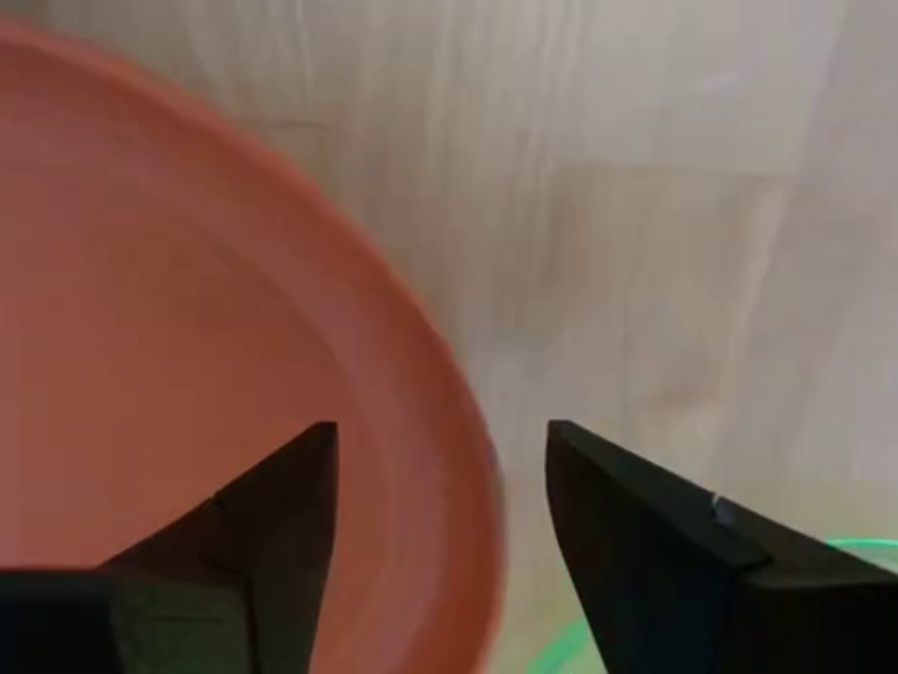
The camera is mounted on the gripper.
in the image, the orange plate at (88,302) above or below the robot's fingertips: Above
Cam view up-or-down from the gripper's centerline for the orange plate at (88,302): Up
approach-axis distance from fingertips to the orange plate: 1.6 cm
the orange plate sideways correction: 6.7 cm left
